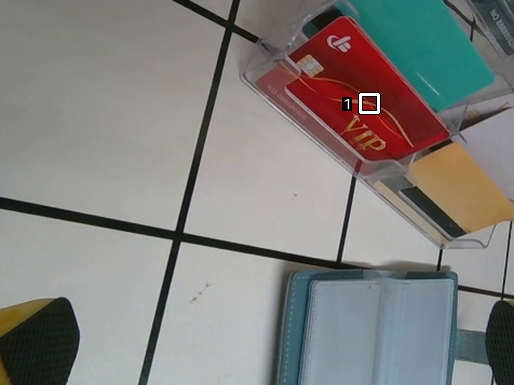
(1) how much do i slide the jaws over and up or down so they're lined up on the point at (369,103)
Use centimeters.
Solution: right: 4.4; up: 0.6
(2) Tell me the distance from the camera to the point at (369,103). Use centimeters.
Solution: 20.8
